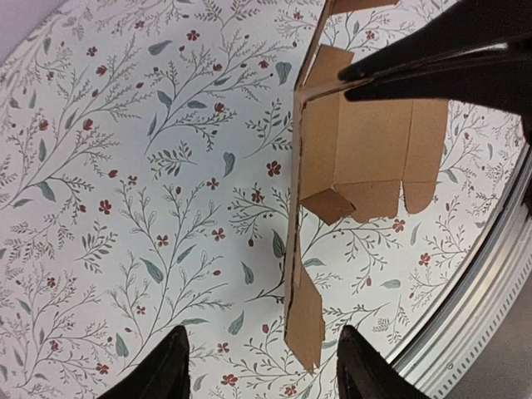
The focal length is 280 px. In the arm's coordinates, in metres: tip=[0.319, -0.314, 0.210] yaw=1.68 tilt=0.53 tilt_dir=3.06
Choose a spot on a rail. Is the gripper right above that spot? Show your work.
Rail: pixel (490, 283)
Spot straight below the gripper: (243, 260)
Error right in the picture ≈ 0.379 m
Error up in the picture ≈ -0.064 m
Picture right, in the arm's axes = (cos(yaw), sin(yaw)) = (cos(1.68), sin(1.68)) = (-0.109, 0.994)
Picture up, in the arm's axes = (-sin(yaw), cos(yaw)) = (-0.994, -0.109)
Move = error right * picture right + error up * picture up = 0.379 * (-0.109, 0.994) + (-0.064) * (-0.994, -0.109) = (0.022, 0.384) m
New position = tip + move = (0.319, -0.314) + (0.022, 0.384) = (0.341, 0.070) m
Distance to move = sqrt(0.022^2 + 0.384^2) = 0.385 m
Lined up (within 0.02 m)? 0.385 >= 0.02, so no
